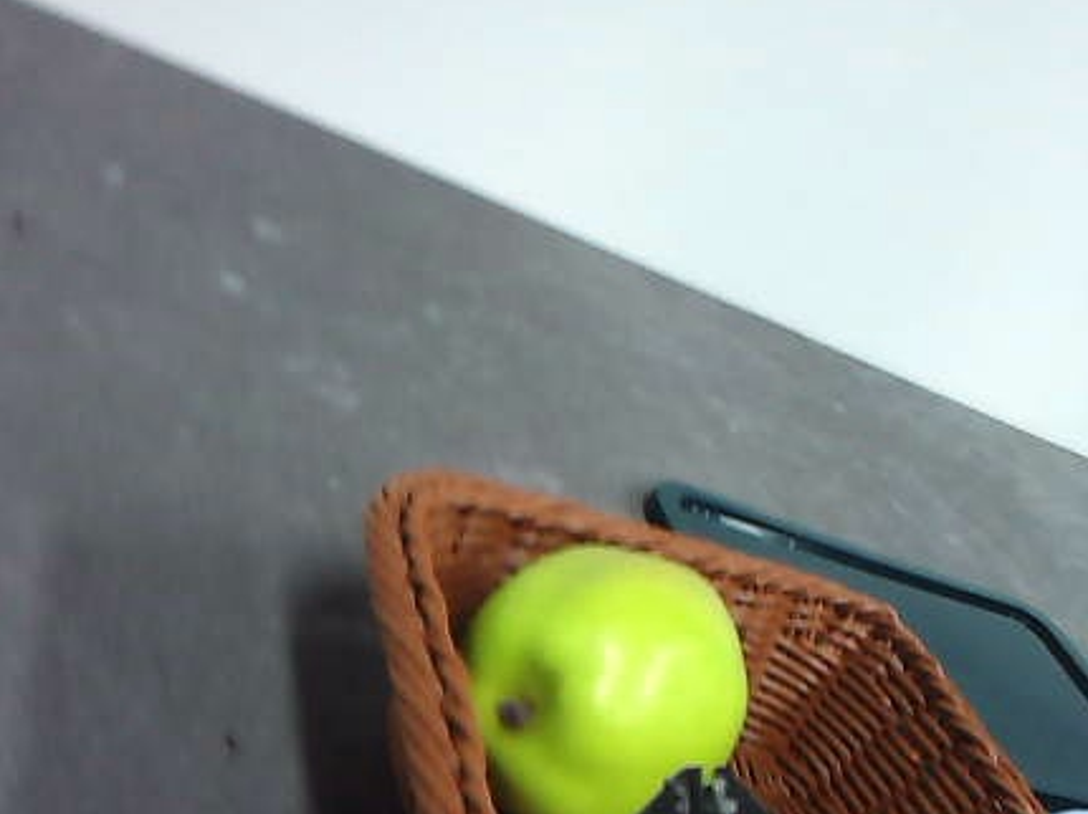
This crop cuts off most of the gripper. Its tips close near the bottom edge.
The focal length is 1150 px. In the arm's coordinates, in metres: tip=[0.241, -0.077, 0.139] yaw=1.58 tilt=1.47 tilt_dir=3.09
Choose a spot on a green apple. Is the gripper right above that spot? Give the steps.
Green apple: pixel (605, 688)
Spot straight below the gripper: below the image
Gap right in the image ≈ 0.008 m
Gap up in the image ≈ 0.107 m
Image right, in the arm's axes = (cos(yaw), sin(yaw)) = (cos(1.58), sin(1.58)) = (-0.009, 1.000)
Image up, in the arm's axes = (-sin(yaw), cos(yaw)) = (-1.000, -0.009)
Move = gap right × image right + gap up × image up = 0.008 × (-0.009, 1.000) + 0.107 × (-1.000, -0.009) = (-0.107, 0.007) m
Target = tip + move = (0.241, -0.077) + (-0.107, 0.007) = (0.134, -0.070) m
Length of the move = √((-0.107)² + 0.007²) = 0.107 m
Lined up (within 0.02 m)? 0.107 ≥ 0.02, so no
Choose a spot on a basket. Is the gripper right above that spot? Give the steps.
Basket: pixel (889, 754)
Spot straight below the gripper: below the image
Gap right in the image ≈ 0.118 m
Gap up in the image ≈ 0.192 m
Image right, in the arm's axes = (cos(yaw), sin(yaw)) = (cos(1.58), sin(1.58)) = (-0.009, 1.000)
Image up, in the arm's axes = (-sin(yaw), cos(yaw)) = (-1.000, -0.009)
Move = gap right × image right + gap up × image up = 0.118 × (-0.009, 1.000) + 0.192 × (-1.000, -0.009) = (-0.193, 0.116) m
Target = tip + move = (0.241, -0.077) + (-0.193, 0.116) = (0.048, 0.039) m
Length of the move = √((-0.193)² + 0.116²) = 0.225 m
Lined up (within 0.02 m)? 0.225 ≥ 0.02, so no
